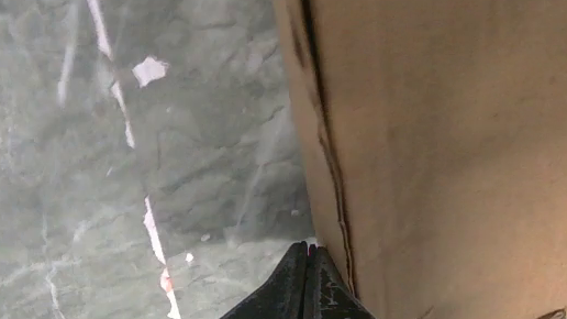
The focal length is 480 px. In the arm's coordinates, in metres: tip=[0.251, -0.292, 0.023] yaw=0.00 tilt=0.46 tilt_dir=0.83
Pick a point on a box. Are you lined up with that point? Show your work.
Box: pixel (512, 59)
Spot straight below the gripper: (303, 234)
Offset right in the image ≈ 0.027 m
Offset up in the image ≈ 0.069 m
Image right, in the arm's axes = (cos(yaw), sin(yaw)) = (cos(0.00), sin(0.00)) = (1.000, 0.000)
Image up, in the arm's axes = (-sin(yaw), cos(yaw)) = (0.000, 1.000)
Move = offset right * image right + offset up * image up = 0.027 * (1.000, 0.000) + 0.069 * (0.000, 1.000) = (0.027, 0.069) m
Target = tip + move = (0.251, -0.292) + (0.027, 0.069) = (0.278, -0.223) m
Distance to move = sqrt(0.027^2 + 0.069^2) = 0.074 m
Lined up (within 0.02 m)? 0.074 >= 0.02, so no
